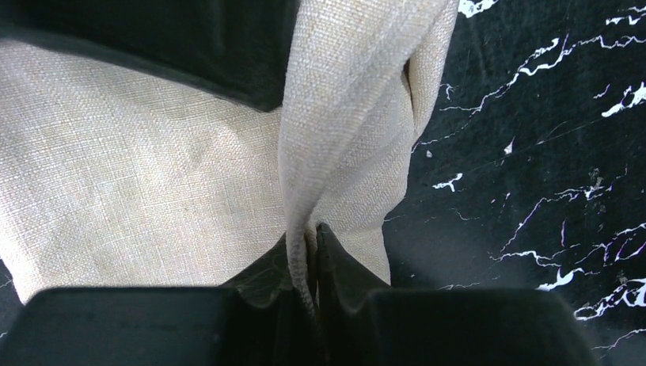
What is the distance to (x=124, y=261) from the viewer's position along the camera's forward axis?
5.89 inches

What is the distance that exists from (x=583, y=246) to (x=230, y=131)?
20.9 cm

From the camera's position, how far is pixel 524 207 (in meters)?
0.19

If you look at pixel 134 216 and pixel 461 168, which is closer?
pixel 134 216

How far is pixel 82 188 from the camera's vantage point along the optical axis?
0.448 feet

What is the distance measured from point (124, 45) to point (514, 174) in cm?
17.9

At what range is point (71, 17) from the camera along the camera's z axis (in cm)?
6.0

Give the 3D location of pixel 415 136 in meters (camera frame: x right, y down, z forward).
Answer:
(0.040, -0.020, 0.150)

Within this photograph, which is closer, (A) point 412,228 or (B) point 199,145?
(B) point 199,145

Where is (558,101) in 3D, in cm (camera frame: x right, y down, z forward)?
(11.6, -4.0, 17.0)

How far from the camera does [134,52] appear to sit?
0.07 metres

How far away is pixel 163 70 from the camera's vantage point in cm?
7.8

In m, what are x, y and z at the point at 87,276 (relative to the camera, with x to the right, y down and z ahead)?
(-0.104, 0.041, 0.147)

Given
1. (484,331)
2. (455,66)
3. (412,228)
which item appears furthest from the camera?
(412,228)

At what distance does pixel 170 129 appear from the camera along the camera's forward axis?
136mm

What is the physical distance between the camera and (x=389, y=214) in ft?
0.57

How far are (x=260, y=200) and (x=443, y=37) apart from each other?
10.0 cm

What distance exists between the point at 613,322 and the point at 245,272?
264 mm

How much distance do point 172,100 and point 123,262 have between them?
7.6 centimetres

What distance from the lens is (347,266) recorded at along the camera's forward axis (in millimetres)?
93

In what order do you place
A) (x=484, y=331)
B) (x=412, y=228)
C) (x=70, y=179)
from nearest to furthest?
(x=484, y=331) → (x=70, y=179) → (x=412, y=228)

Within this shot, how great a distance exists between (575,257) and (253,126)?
201mm
